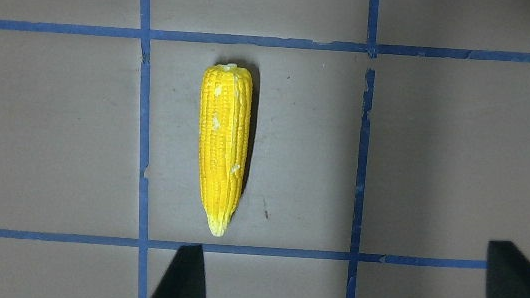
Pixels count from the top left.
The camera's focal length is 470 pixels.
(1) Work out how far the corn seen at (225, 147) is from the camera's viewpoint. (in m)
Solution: 0.449 metres
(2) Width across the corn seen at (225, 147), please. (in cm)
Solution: 4.6 centimetres
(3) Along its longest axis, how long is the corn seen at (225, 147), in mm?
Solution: 178 millimetres
